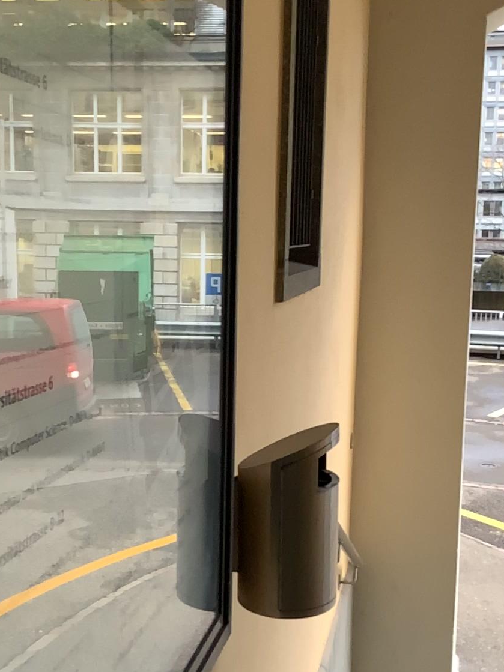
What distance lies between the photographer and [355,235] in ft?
13.3

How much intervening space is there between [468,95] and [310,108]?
1422 mm

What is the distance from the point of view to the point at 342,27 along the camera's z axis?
9.50 ft

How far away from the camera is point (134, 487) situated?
1.08 metres

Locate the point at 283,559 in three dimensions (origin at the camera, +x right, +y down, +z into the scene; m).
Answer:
(0.05, 0.39, 1.64)

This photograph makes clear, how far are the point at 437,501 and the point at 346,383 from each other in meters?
1.07

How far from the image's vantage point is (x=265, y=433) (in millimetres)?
2048

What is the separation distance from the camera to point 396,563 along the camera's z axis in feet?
13.6

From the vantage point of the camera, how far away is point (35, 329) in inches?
31.3

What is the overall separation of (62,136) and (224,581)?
94 cm

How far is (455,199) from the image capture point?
395cm

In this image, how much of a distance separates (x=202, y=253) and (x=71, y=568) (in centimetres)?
55

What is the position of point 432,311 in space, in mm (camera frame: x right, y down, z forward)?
(759, -102, 4010)

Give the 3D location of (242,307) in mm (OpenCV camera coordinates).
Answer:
(-17, -54, 1788)

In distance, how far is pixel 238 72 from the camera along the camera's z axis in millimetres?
1768

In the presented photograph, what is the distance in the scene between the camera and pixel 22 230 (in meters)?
0.77
